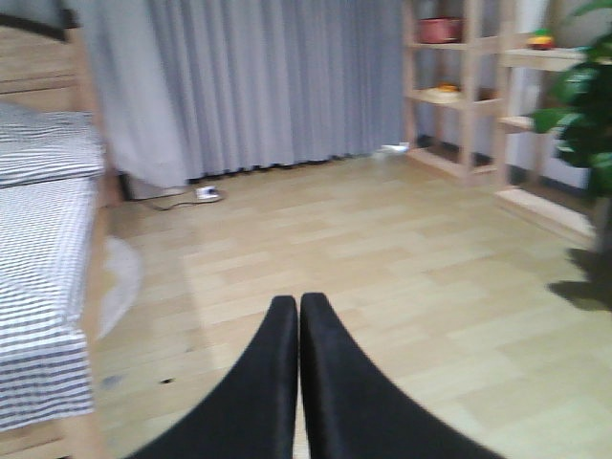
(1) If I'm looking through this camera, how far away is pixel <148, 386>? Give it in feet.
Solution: 4.7 feet
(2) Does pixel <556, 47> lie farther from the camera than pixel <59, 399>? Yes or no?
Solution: yes
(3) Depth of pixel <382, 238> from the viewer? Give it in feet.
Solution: 6.9 feet
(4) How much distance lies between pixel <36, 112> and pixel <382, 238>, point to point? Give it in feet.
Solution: 6.3 feet
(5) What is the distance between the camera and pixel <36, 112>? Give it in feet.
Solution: 8.2 feet
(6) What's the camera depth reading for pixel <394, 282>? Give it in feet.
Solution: 5.7 feet
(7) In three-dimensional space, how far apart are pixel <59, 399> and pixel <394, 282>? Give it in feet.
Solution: 3.7 feet
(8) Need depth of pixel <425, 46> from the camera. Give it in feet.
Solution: 9.6 feet
